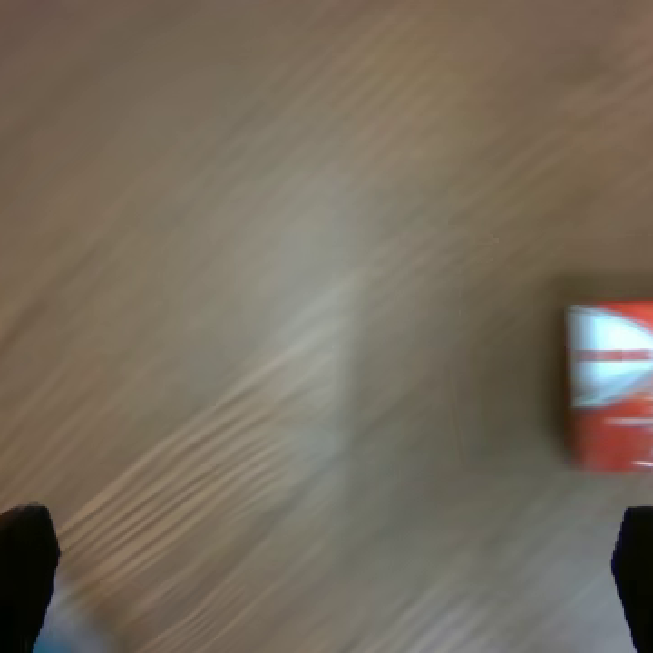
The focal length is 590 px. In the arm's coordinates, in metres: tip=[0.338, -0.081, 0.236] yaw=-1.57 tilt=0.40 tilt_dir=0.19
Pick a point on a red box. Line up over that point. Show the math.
Red box: pixel (648, 345)
Spot straight below the gripper: (363, 369)
Gap right in the image ≈ 0.145 m
Gap up in the image ≈ 0.018 m
Image right, in the arm's axes = (cos(yaw), sin(yaw)) = (cos(-1.57), sin(-1.57)) = (0.001, -1.000)
Image up, in the arm's axes = (-sin(yaw), cos(yaw)) = (1.000, 0.001)
Move = gap right × image right + gap up × image up = 0.145 × (0.001, -1.000) + 0.018 × (1.000, 0.001) = (0.018, -0.145) m
Goal = tip + move = (0.338, -0.081) + (0.018, -0.145) = (0.356, -0.226) m
Distance to move = √(0.018² + (-0.145)²) = 0.146 m
Lined up to begin with (within 0.02 m)? 0.146 ≥ 0.02, so no
